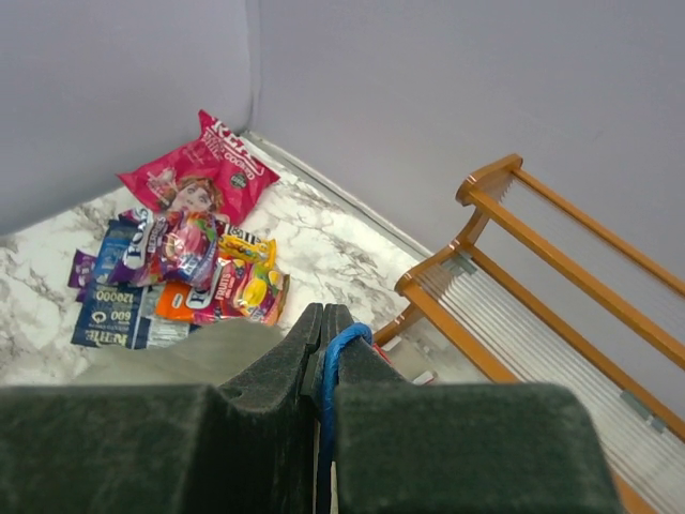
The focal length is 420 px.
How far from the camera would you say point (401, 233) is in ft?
2.64

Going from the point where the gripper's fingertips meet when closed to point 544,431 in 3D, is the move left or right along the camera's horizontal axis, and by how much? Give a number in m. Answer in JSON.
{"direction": "right", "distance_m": 0.022}

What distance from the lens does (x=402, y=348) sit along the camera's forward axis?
0.62 m

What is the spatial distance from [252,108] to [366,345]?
0.92 metres

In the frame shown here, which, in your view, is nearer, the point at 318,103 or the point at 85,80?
the point at 85,80

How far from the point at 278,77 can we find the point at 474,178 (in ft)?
1.81

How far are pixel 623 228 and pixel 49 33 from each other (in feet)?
2.67

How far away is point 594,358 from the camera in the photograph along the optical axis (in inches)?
19.25

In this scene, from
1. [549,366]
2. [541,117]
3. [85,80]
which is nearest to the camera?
[549,366]

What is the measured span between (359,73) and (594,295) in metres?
0.51

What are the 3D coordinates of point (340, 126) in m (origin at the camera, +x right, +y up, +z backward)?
(-0.007, 0.245, -0.783)

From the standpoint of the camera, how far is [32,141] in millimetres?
625

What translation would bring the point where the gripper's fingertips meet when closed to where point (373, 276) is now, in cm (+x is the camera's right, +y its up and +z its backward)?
(5.5, -1.2, -57.2)

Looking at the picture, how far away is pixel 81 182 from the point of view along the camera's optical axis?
0.72 m

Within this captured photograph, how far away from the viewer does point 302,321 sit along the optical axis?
11.9cm

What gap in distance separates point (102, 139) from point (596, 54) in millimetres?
738

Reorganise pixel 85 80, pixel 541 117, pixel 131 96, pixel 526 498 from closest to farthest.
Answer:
pixel 526 498 < pixel 541 117 < pixel 85 80 < pixel 131 96

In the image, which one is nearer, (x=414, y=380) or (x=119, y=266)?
(x=119, y=266)

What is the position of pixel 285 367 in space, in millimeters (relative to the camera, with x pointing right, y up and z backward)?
(-12, -22, -87)

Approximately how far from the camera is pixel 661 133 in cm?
47.3

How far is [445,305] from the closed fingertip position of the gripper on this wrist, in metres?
0.39

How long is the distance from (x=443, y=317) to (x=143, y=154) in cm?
63.4

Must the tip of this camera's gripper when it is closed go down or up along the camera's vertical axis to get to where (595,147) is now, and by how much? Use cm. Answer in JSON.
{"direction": "up", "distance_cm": 15.9}

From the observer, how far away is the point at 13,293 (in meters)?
0.58

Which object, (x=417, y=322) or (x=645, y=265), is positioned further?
(x=417, y=322)

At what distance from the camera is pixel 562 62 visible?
501 mm

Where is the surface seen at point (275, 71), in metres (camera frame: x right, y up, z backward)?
(-0.135, 0.368, -0.821)
